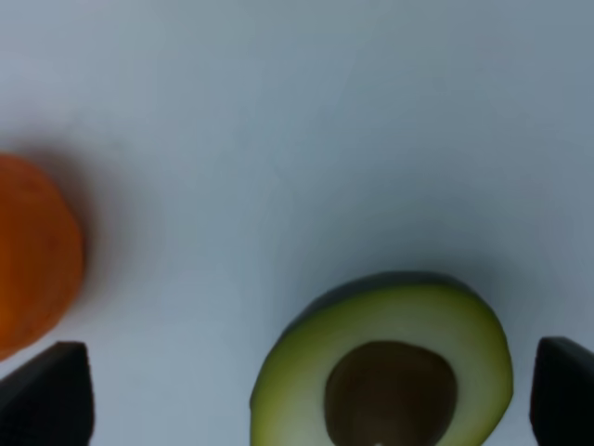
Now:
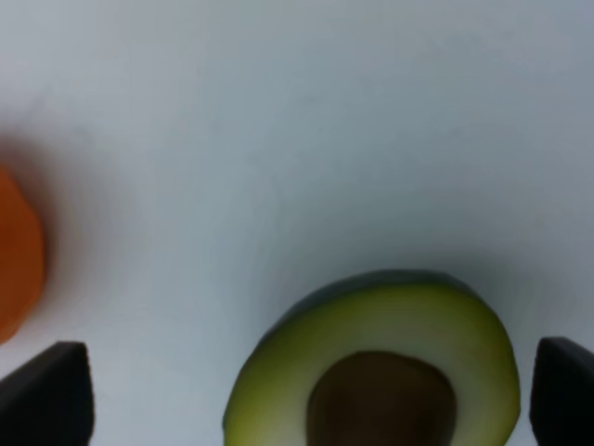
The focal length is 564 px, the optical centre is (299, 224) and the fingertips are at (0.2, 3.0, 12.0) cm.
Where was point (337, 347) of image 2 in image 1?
[352, 340]
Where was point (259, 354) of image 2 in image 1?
[282, 343]
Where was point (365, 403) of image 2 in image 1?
[377, 388]
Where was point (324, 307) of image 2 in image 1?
[340, 305]
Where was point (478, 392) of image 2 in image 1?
[476, 378]
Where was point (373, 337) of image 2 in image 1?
[384, 330]
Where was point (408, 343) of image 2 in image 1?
[416, 335]
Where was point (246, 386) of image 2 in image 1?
[271, 371]
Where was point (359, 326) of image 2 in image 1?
[372, 321]
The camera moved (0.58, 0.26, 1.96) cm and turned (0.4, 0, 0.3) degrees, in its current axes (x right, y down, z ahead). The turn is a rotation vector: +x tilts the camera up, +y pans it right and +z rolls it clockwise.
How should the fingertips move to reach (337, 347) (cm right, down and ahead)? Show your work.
Same point in image 1: (352, 340)
Lens distortion: small
Without the rotation = (352, 340) rotated by (-0.4, 0, -0.3) degrees = (353, 344)
Parallax in x = 353 - 337 = 16 px
Pixels from centre = 353 - 299 = 54 px
Depth = (focal length * move right - pixels from centre * move ahead) / parallax = (564 * 0.58 - 54 * 1.96) / 16 = (327.12 - 105.84) / 16 = 221.28 / 16 = 13.8 cm
Right of the camera = (x - centre x) * depth / focal length = (337 - 299) * 13.8 / 564 = 0.9 cm
Down from the camera = (y - centre y) * depth / focal length = (347 - 224) * 13.8 / 564 = 3.0 cm
From the fingertips = (right, down, depth) - fingertips = (0.9, 3.0, 13.8) - (0.2, 3.0, 12.0) = (0.7, 0.0, 1.8) cm
If I closed now, would that point be between the fingertips? no
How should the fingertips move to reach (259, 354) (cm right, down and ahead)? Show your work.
Same point in image 1: (282, 343)
Lens distortion: small
Without the rotation = (282, 343) rotated by (-0.4, 0, -0.3) degrees = (283, 347)
Parallax in x = 283 - 259 = 24 px
Pixels from centre = 283 - 299 = -16 px
Depth = (focal length * move right - pixels from centre * move ahead) / parallax = (564 * 0.58 - (-16) * 1.96) / 24 = (327.12 - (-31.36)) / 24 = 358.48 / 24 = 14.9 cm
Right of the camera = (x - centre x) * depth / focal length = (259 - 299) * 14.9 / 564 = -1.1 cm
Down from the camera = (y - centre y) * depth / focal length = (354 - 224) * 14.9 / 564 = 3.4 cm
From the fingertips = (right, down, depth) - fingertips = (-1.1, 3.4, 14.9) - (0.2, 3.0, 12.0) = (-1.3, 0.4, 2.9) cm
If I closed now, would that point be between the fingertips? no
